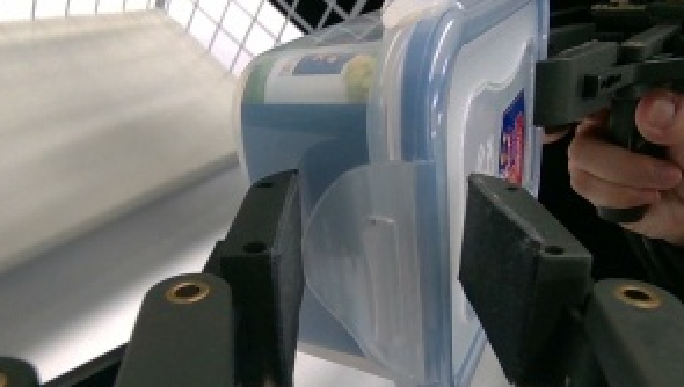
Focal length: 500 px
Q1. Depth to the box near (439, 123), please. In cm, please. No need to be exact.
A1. 11 centimetres.

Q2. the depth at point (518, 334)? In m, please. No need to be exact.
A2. 0.08 metres.

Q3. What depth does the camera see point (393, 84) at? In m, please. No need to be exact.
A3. 0.11 metres.

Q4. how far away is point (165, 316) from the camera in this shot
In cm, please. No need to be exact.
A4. 7 centimetres.

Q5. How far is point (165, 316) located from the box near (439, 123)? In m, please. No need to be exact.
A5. 0.07 metres.

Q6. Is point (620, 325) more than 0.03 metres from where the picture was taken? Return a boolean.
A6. True

